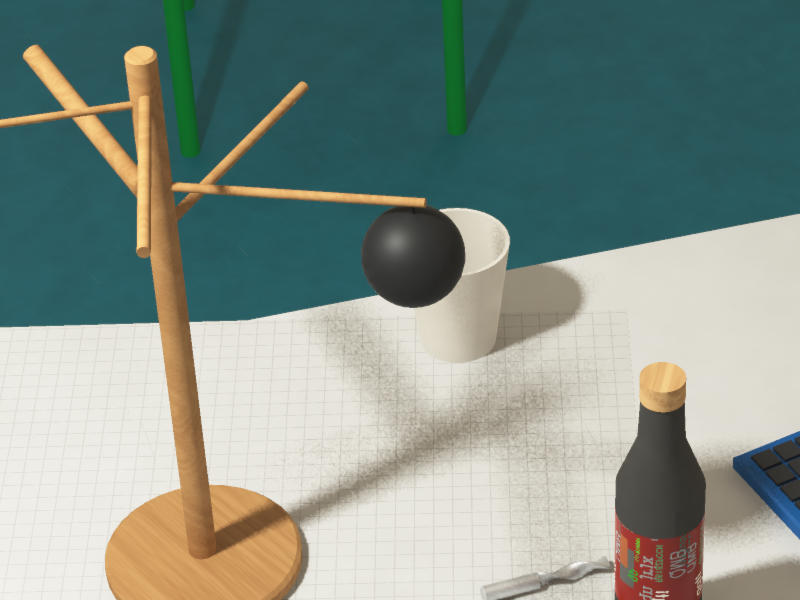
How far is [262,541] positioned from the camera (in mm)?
1963

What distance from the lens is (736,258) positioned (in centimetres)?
221.4

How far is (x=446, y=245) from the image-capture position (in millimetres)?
1711

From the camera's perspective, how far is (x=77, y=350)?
2161 mm

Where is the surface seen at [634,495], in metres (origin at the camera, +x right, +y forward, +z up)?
(0.154, 1.792, -0.129)

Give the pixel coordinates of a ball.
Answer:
[413,256]

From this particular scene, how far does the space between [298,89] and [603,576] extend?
16.12 inches

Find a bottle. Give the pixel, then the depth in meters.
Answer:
(660, 498), 1.785 meters

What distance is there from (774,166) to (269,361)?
1.766 metres

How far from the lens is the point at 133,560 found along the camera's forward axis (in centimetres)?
195.4

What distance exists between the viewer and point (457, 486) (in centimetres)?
201.9

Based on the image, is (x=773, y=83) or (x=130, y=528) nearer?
(x=130, y=528)

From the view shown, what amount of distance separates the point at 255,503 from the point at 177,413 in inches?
6.11

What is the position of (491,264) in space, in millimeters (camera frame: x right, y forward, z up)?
(69, 2066, 27)

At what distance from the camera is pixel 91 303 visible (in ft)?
11.841

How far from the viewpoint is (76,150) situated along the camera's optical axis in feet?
12.727

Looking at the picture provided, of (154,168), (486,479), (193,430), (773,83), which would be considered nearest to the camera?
(154,168)

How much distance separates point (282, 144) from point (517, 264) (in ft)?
1.431
